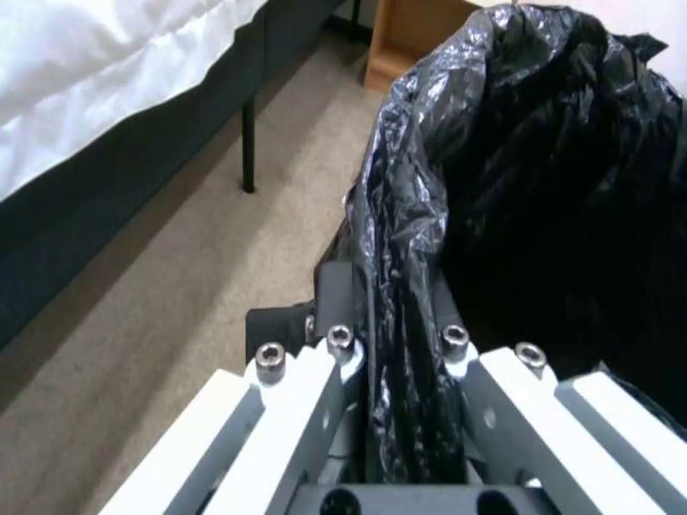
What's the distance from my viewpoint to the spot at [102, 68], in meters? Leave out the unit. 0.237
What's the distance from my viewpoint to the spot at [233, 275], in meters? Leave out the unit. 0.626
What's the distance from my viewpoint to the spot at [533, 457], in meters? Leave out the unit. 0.065
